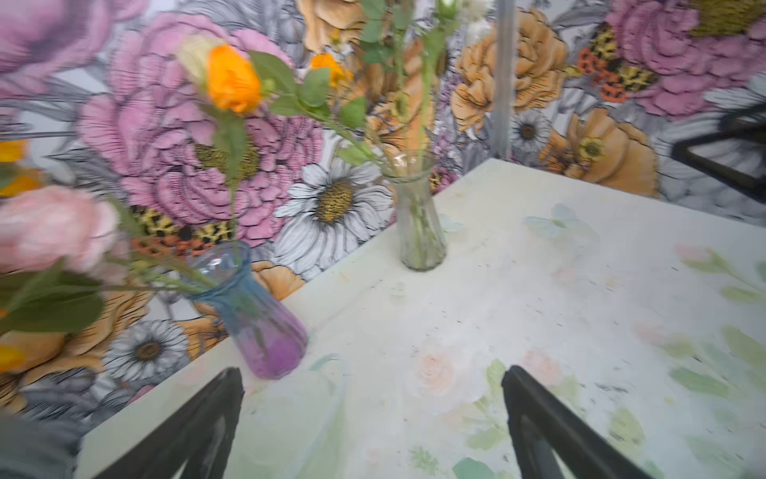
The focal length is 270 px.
gripper has to go right for the purple-blue vase located at x=266, y=331? No
How far forward of the tool tip is the purple-blue vase located at x=266, y=331, along the tool axis? 257 mm
